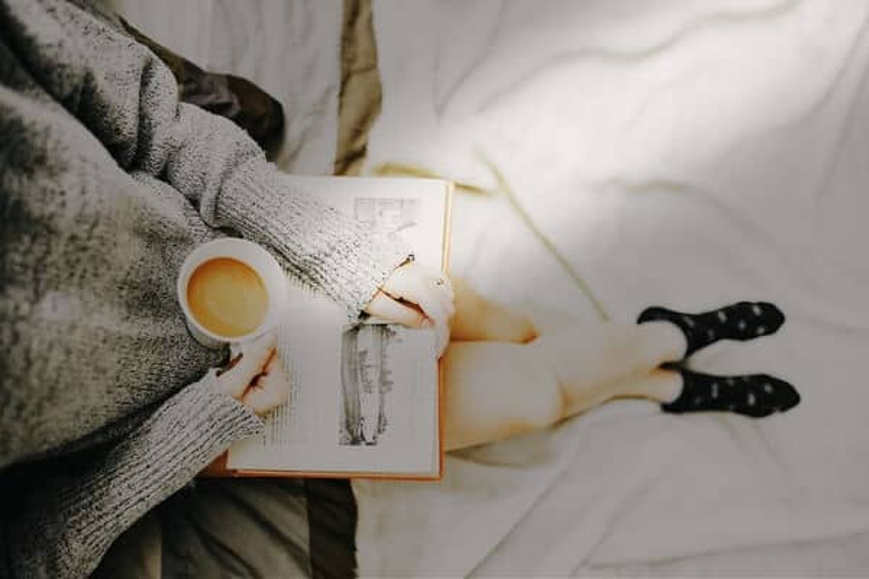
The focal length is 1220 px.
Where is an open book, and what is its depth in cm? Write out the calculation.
Position in the image: (357, 364)
Opposite edges: (328, 474), (403, 178)
Span in the image = √((403 − 328)² + (474 − 178)²) = 305 px
Physical span ≈ 33.5 cm
Depth = focal length × physical span / span in the image = 1220 × 33.5 / 305 = 134.0 cm
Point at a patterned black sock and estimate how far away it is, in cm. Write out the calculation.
Position in the image: (720, 323)
Opposite edges: (637, 323), (784, 320)
Span in the image = √((784 − 637)² + (323 − 320)²) = 147 px
Physical span ≈ 18.6 cm
Depth = focal length × physical span / span in the image = 1220 × 18.6 / 147 = 154.4 cm
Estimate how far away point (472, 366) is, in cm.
144.3
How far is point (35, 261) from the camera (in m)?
1.06
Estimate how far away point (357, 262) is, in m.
1.30
